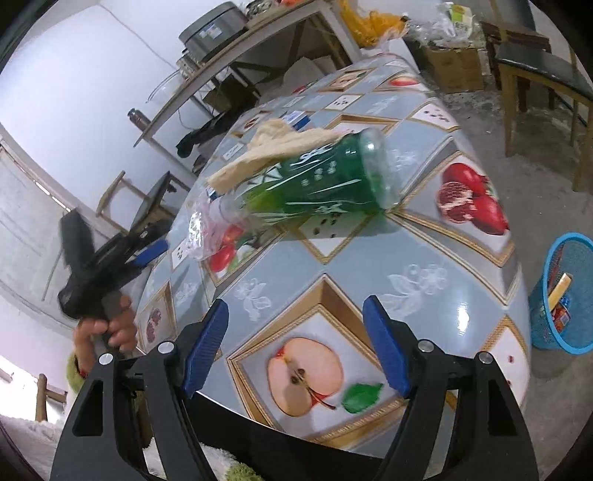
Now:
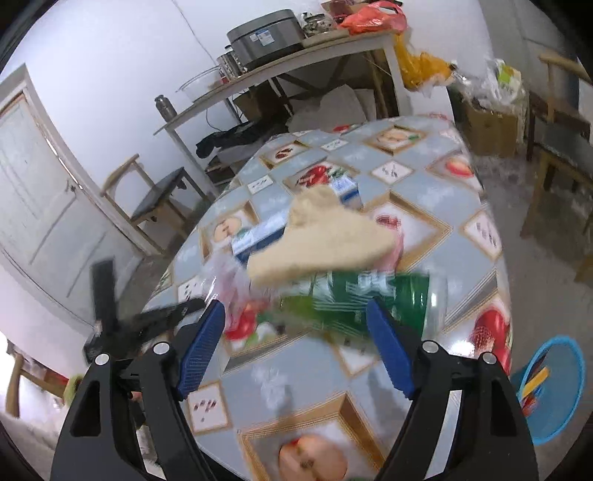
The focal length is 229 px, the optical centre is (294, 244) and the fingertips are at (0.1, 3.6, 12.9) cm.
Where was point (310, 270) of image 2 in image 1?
[260, 164]
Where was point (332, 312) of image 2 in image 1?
[282, 186]
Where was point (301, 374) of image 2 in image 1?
[278, 276]
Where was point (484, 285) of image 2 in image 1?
[441, 148]
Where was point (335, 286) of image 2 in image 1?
[282, 168]
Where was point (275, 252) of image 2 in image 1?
[230, 164]
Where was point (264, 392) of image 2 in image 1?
[246, 306]
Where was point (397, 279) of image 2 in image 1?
[334, 144]
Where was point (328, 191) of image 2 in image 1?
[281, 123]
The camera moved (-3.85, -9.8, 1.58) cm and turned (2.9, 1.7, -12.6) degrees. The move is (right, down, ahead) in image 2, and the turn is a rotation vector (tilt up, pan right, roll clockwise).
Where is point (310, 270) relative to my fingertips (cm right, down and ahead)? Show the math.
In image 1: (260, 164)
Lens distortion: small
Corrected for the turn = (260, 164) rotated by (-2.9, -1.7, 12.6) degrees = (271, 170)
Parallax in y = 170 - 270 = -100 px
Pixels from centre = 170 - 244 = -74 px
Depth = (focal length * move down - pixels from centre * move ahead) / parallax = (229 * (-9.8) - (-74) * 1.58) / (-100) = (-2244.2 - (-116.92)) / (-100) = -2127.28 / (-100) = 21.3 cm
Right of the camera = (x - centre x) * depth / focal length = (310 - 294) * 21.3 / 229 = 1.5 cm
Down from the camera = (y - centre y) * depth / focal length = (270 - 244) * 21.3 / 229 = 2.4 cm
From the fingertips = (right, down, depth) - fingertips = (1.5, 2.4, 21.3) - (0.1, 3.6, 12.9) = (1.4, -1.2, 8.4) cm
Between the fingers? no
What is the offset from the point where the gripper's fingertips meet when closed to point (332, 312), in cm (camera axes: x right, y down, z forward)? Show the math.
In image 1: (282, 186)
Lens distortion: small
Corrected for the turn = (282, 186) rotated by (-2.9, -1.7, 12.6) degrees = (287, 196)
Parallax in y = 196 - 312 = -116 px
Pixels from centre = 196 - 244 = -48 px
Depth = (focal length * move down - pixels from centre * move ahead) / parallax = (229 * (-9.8) - (-48) * 1.58) / (-116) = (-2244.2 - (-75.84)) / (-116) = -2168.36 / (-116) = 18.7 cm
Right of the camera: about 3.3 cm
Down from the camera: about 5.8 cm
From the fingertips = (right, down, depth) - fingertips = (3.3, 5.8, 18.7) - (0.1, 3.6, 12.9) = (3.2, 2.2, 5.8) cm
Between the fingers? no
